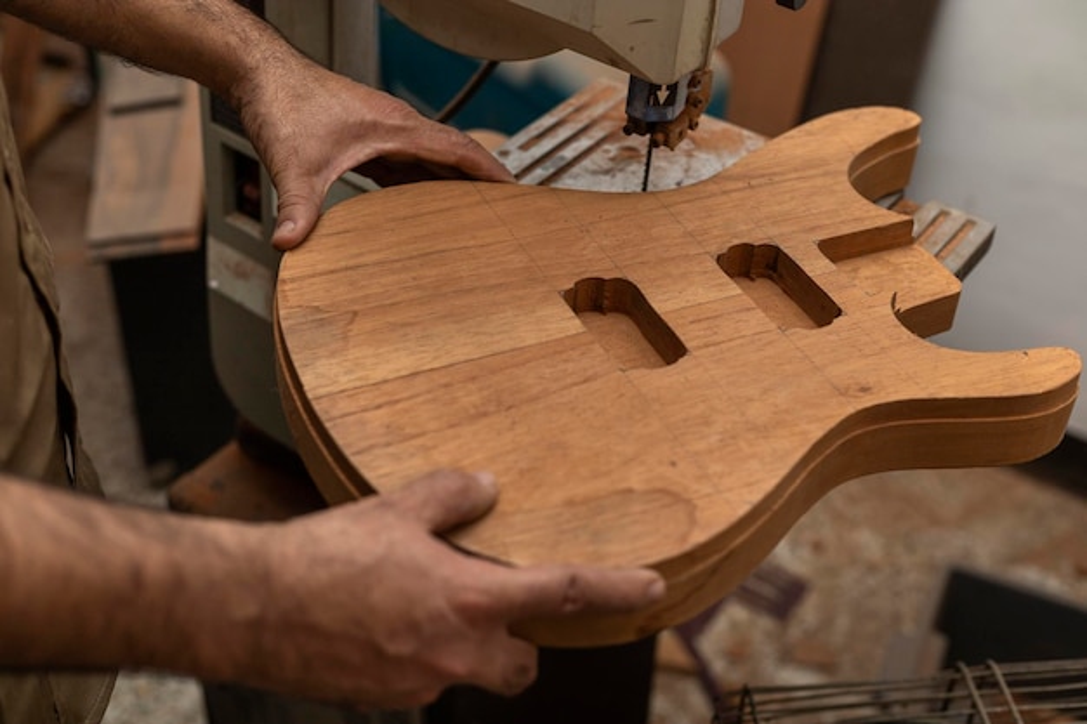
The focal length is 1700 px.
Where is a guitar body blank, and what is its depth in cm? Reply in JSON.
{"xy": [652, 358], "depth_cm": 94.3}
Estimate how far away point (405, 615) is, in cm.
74.7
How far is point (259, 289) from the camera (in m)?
1.266
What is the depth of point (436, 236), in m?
0.968
